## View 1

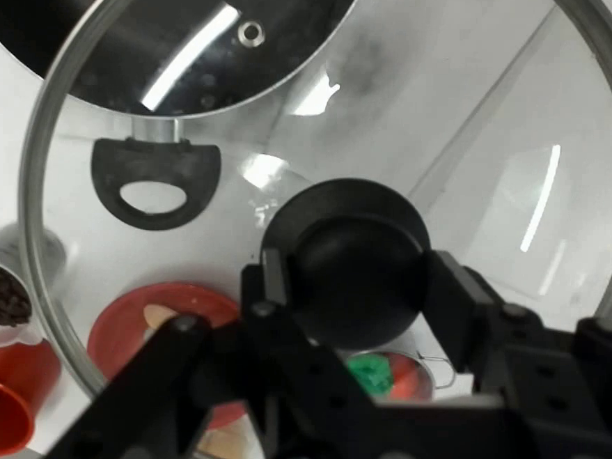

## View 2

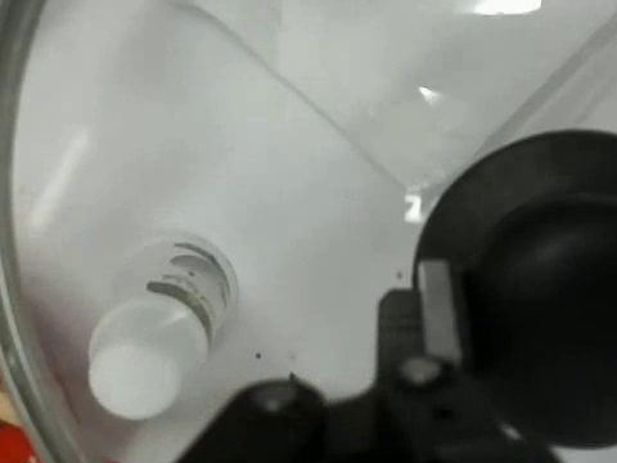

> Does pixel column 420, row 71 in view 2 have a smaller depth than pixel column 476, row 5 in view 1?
Yes
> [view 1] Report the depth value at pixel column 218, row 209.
17.4in
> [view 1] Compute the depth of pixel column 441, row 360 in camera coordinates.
20.2in
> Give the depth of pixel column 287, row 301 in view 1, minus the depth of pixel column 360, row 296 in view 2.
-9.0in
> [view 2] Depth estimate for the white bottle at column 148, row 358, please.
10.5in
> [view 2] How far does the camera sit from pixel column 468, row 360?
5.2in
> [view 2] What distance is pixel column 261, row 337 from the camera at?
14.7in
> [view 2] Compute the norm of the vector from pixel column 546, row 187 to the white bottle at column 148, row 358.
5.6in
